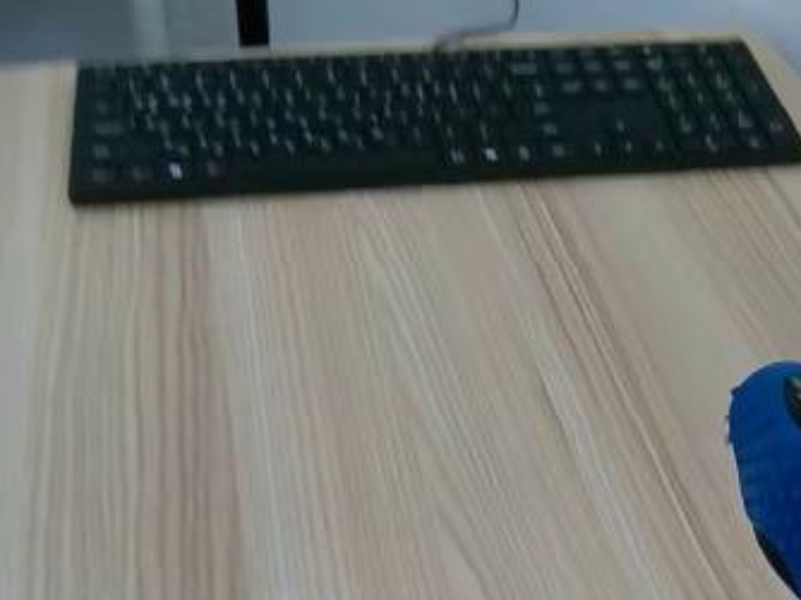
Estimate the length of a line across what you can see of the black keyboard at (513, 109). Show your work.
Real size ≈ 41.2 cm
Opposite edges: (74, 135), (775, 95)
Size in the image = √((775 − 74)² + (135 − 95)²) = 702 px
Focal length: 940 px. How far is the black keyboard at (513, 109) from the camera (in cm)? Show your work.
Distance = focal length × real size ÷ size in the image = 940 × 41.2 ÷ 702 = 55.2 cm
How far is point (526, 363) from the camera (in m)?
0.434
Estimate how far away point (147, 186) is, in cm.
48.5
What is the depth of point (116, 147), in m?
0.498
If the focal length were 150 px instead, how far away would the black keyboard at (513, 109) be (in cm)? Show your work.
Distance = focal length × real size ÷ size in the image = 150 × 41.2 ÷ 702 = 8.8 cm
